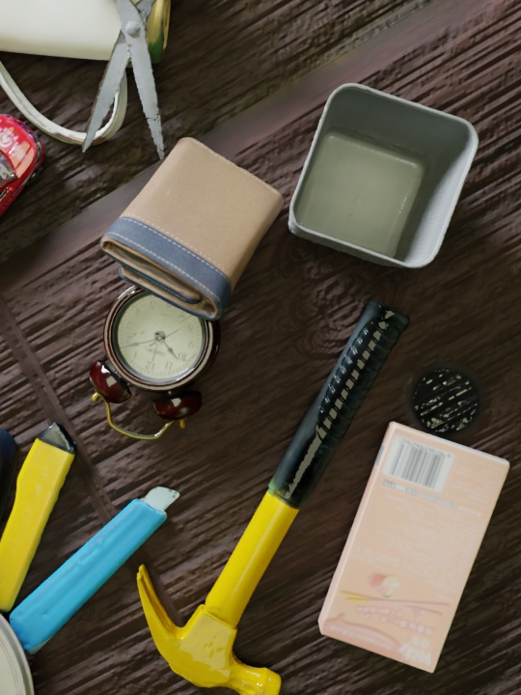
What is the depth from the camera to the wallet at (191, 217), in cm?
58.9
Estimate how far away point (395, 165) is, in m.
0.521
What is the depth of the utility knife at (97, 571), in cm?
64.5
